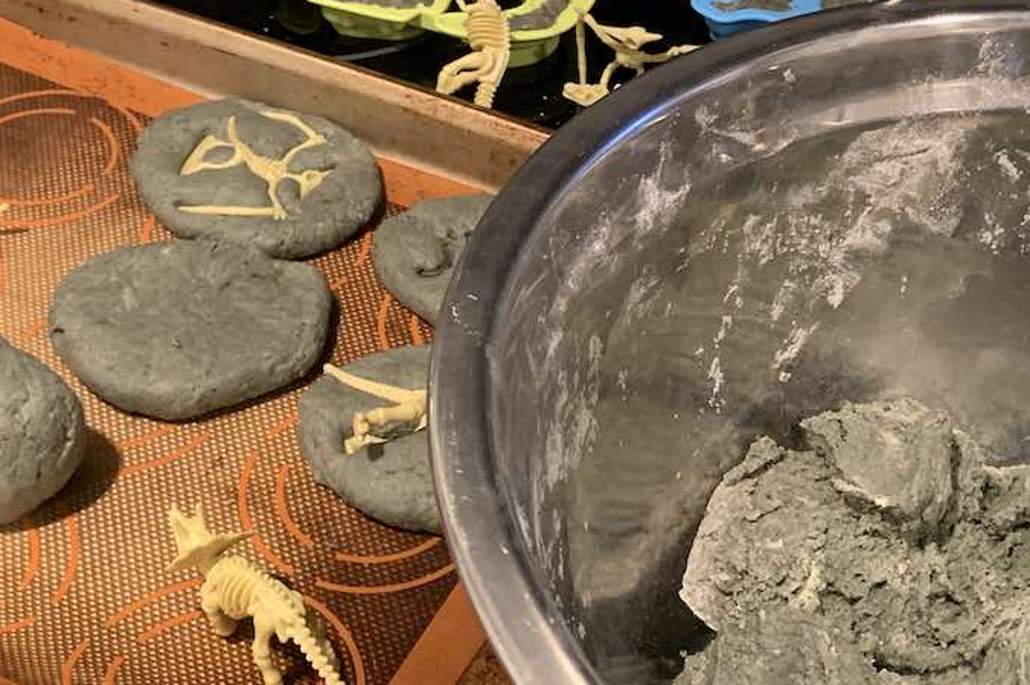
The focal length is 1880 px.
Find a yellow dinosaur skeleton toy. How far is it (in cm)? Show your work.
Pixel: (255, 168)
Edges: (183, 174), (326, 142)
Size in the image = sqrt((326 - 183)^2 + (174 - 142)^2) = 147 px
Physical size ≈ 5.5 cm
Depth = focal length * physical size / size in the image = 1880 * 5.5 / 147 = 70.3 cm
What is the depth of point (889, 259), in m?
0.52
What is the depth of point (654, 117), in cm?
46.9
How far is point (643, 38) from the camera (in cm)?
74.1
